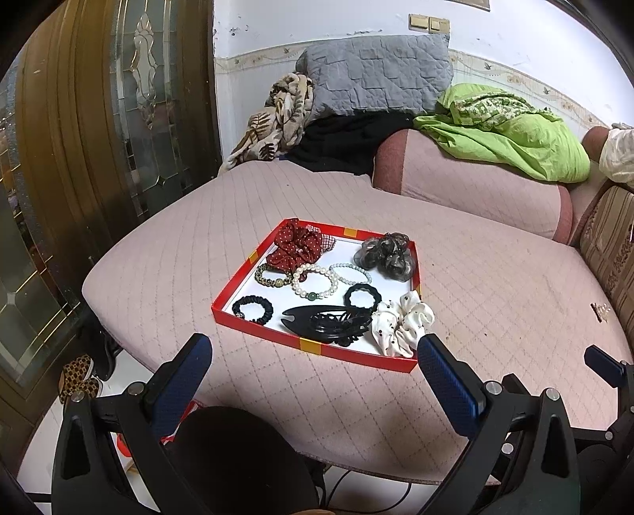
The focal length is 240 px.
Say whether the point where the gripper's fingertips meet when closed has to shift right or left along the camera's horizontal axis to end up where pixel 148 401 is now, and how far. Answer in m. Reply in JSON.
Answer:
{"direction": "left", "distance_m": 0.055}

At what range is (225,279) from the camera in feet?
1.25

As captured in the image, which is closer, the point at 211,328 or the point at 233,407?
the point at 233,407

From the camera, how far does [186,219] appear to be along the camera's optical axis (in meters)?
0.56

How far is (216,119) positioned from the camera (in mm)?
1038

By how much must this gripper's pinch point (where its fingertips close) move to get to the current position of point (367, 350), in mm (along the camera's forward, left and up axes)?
(148, -63, -68)

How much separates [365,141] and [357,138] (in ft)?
0.11

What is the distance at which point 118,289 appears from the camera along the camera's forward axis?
1.191 feet

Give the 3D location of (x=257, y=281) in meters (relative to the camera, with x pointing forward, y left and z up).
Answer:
(0.371, 0.090, -0.024)

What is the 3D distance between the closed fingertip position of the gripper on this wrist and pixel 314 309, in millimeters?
158

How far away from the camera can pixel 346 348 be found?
0.26 metres

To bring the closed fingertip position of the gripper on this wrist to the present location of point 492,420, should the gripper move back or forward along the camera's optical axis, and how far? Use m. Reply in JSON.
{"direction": "back", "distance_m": 0.083}

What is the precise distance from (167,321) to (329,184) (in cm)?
59.2

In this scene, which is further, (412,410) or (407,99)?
(407,99)

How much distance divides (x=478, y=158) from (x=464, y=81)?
372mm

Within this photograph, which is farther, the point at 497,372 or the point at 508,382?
the point at 497,372

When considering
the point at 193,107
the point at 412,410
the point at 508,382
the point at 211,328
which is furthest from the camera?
the point at 193,107

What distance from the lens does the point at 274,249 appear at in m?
0.45

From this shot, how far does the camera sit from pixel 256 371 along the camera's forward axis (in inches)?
10.42

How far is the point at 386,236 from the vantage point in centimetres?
40.9

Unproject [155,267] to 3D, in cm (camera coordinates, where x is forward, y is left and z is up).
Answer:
(40.9, 31.6, -0.3)

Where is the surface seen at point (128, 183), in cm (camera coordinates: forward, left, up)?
(73.8, 76.2, 33.4)

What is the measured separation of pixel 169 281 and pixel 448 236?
604 mm

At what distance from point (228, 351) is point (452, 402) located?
273mm

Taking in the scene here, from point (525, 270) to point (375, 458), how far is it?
0.53m

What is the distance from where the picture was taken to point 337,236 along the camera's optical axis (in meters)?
0.48

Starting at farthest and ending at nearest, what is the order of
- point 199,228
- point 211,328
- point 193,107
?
point 193,107
point 199,228
point 211,328
